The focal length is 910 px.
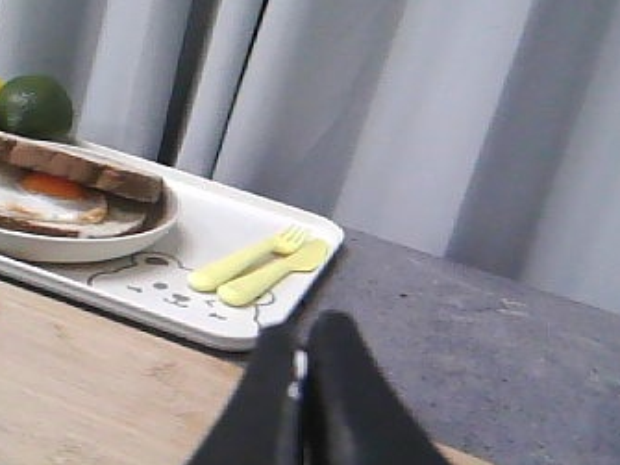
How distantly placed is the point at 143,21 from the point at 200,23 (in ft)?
0.183

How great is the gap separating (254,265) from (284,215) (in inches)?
4.55

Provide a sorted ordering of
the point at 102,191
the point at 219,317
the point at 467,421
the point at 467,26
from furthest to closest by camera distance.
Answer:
the point at 467,26
the point at 102,191
the point at 219,317
the point at 467,421

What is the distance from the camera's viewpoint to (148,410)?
1.439 feet

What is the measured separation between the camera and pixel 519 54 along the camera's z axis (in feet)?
2.484

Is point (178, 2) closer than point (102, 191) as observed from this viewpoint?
No

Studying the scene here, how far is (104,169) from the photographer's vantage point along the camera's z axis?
62.0cm

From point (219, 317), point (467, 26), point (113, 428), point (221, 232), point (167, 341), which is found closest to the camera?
point (113, 428)

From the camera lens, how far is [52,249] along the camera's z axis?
57.1cm

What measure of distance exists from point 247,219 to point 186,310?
194 mm

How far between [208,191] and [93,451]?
1.341 ft

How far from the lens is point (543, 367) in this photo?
2.105 ft

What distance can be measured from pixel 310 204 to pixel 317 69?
5.43 inches

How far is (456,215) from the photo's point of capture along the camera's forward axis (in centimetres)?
80.7

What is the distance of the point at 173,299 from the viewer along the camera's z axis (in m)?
0.589

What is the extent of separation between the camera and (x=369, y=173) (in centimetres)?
85.8

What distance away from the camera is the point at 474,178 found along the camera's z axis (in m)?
0.798

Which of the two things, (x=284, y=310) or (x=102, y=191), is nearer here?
(x=284, y=310)

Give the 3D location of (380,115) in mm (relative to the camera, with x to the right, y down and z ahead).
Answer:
(66, -109, 845)

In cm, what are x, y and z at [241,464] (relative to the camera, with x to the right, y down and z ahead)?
(-0.6, 2.0, 8.2)

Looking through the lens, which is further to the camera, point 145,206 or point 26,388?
point 145,206

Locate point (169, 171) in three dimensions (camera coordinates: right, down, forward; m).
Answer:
(-0.123, -0.053, 0.794)

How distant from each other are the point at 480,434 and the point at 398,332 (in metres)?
0.119
